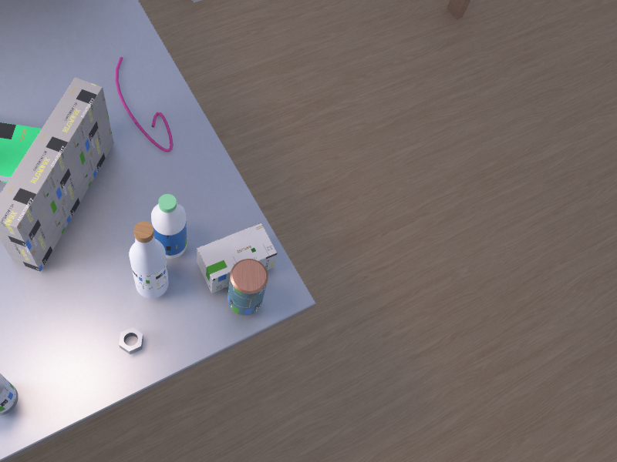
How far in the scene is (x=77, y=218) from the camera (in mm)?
1313

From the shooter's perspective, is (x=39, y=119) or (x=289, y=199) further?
(x=289, y=199)

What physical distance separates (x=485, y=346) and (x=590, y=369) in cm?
35.6

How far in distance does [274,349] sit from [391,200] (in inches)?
26.87

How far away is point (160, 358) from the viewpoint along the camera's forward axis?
1.219 metres

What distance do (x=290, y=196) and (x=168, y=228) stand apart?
117.4cm

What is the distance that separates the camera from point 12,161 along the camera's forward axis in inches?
51.83

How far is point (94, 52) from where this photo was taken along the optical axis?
1486mm

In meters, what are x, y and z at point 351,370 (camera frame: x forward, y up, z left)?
(2.111, -0.432, -0.132)

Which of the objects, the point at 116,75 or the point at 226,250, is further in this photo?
the point at 116,75

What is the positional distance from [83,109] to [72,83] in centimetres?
6.0

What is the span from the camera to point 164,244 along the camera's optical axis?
1.248 metres

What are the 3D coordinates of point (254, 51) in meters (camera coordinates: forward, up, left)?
(2.597, 0.681, 0.206)

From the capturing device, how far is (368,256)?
2290mm

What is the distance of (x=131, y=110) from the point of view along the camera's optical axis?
1436mm

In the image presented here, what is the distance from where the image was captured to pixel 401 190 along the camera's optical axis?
7.950ft

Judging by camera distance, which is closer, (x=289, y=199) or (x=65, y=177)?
(x=65, y=177)

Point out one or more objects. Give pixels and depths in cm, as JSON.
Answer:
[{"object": "nut", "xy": [129, 333], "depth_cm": 121.6}, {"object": "bottle", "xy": [148, 262], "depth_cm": 113.0}, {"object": "box", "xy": [232, 252], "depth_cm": 125.2}]
